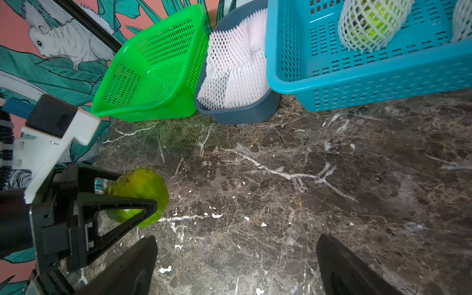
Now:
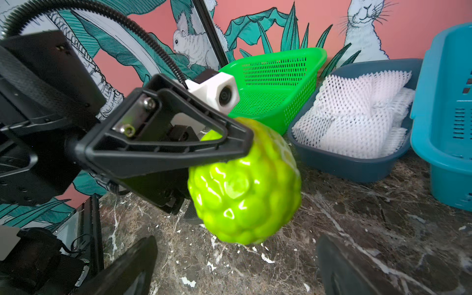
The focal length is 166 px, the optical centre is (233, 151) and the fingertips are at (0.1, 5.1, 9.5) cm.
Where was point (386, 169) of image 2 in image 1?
[274, 102]
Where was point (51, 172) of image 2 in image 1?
out of view
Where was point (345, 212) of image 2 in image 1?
[258, 149]
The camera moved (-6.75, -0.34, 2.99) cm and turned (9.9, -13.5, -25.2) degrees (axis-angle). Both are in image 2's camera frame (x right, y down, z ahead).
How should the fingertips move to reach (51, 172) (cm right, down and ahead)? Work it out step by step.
Match in image 1: out of view, so can't triangulate
Depth ≈ 15.2 cm
Right of the camera ≈ -16.8 cm
Down from the camera ≈ 1.8 cm
From the fingertips = (right, down, depth) - fingertips = (-16.8, 1.8, 15.2) - (0.1, 5.1, 9.5) = (-16.9, -3.3, 5.7) cm
Would closing now pinch that exact spot? no
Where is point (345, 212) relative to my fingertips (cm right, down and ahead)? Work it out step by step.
Match in image 1: (258, 149)
Lens distortion: small
Corrected for the turn = (258, 149) rotated by (-9.9, 13.5, 25.2) degrees = (292, 199)
Shift in x = 292 - 345 = -53 px
Pixels from centre = 292 - 233 = 59 px
Depth = (focal length * move right - pixels from centre * move ahead) / shift = (166 * (-6.75) - 59 * 2.99) / (-53) = (-1120.5 - 176.41) / (-53) = -1296.91 / (-53) = 24.5 cm
Right of the camera ≈ 16.5 cm
Down from the camera ≈ 8.3 cm
From the fingertips = (right, down, depth) - fingertips = (16.5, 8.3, 24.5) - (0.1, 5.1, 9.5) = (16.4, 3.2, 15.0) cm
Would closing now pinch that exact spot? no
